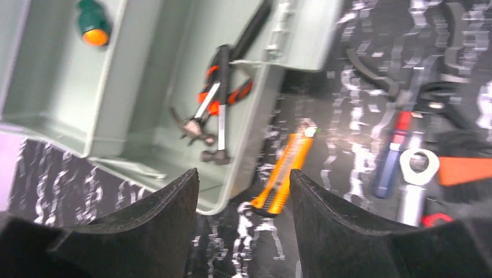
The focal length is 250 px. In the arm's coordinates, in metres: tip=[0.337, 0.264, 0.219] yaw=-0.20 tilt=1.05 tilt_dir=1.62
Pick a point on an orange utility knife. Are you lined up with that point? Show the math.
Orange utility knife: pixel (267, 204)
Where the gripper would land if lowered vertically: (298, 171)
Offset right in the image ≈ -0.039 m
Offset up in the image ≈ -0.044 m
Image right, in the arm's axes = (cos(yaw), sin(yaw)) = (cos(-0.20), sin(-0.20)) = (0.980, -0.199)
Image up, in the arm's axes = (-sin(yaw), cos(yaw)) = (0.199, 0.980)
Move = offset right * image right + offset up * image up = -0.039 * (0.980, -0.199) + (-0.044) * (0.199, 0.980) = (-0.047, -0.035) m
New position = tip + move = (0.337, 0.264) + (-0.047, -0.035) = (0.290, 0.229) m
Distance to move = sqrt((-0.047)^2 + (-0.035)^2) = 0.059 m
Lined up (within 0.02 m)? 0.059 >= 0.02, so no
